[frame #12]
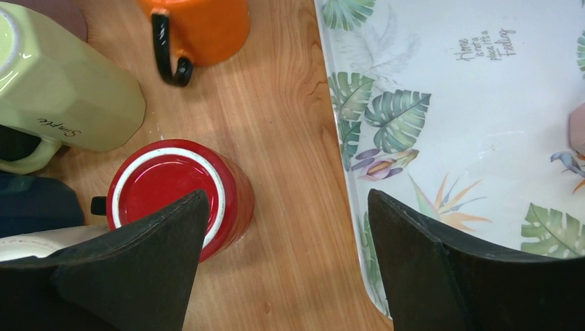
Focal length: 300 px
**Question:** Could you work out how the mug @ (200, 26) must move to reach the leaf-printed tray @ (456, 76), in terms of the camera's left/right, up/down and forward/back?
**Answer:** 8.8 in to the right, 0.8 in down, 2.3 in forward

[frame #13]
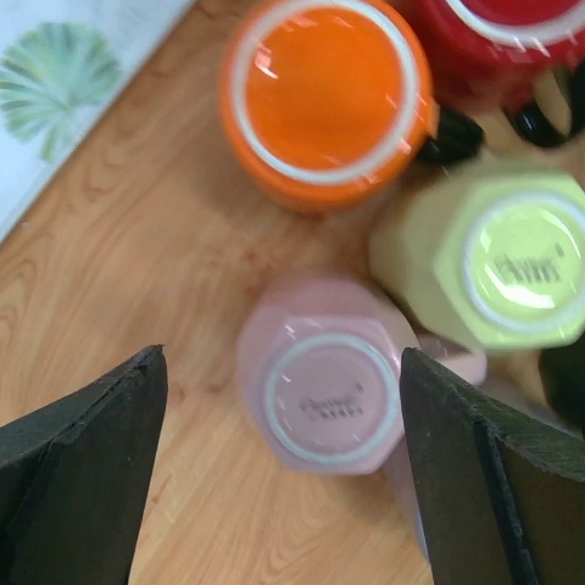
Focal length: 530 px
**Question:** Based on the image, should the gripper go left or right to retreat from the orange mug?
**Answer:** left

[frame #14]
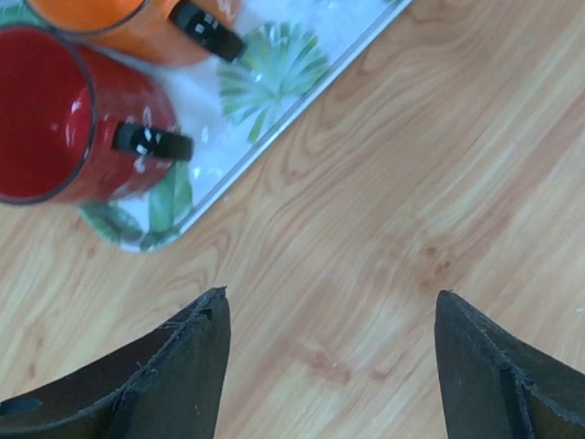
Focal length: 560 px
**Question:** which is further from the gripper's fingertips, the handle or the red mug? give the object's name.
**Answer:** the red mug

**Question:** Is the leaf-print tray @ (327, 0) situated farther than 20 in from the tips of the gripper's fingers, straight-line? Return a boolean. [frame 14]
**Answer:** false

